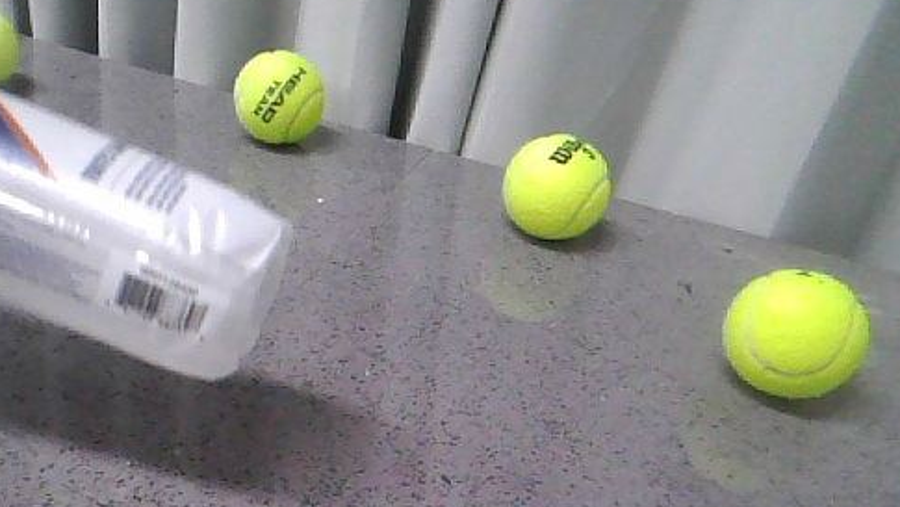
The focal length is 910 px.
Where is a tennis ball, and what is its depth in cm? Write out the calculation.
Position in the image: (795, 325)
Edges: (797, 270), (797, 398)
Size in pixels = 398 - 270 = 128 px
Physical size: about 6.4 cm
Depth = focal length * physical size / size in pixels = 910 * 6.4 / 128 = 45.5 cm
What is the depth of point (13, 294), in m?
0.32
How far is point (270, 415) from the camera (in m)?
0.42
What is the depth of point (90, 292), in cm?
30.7
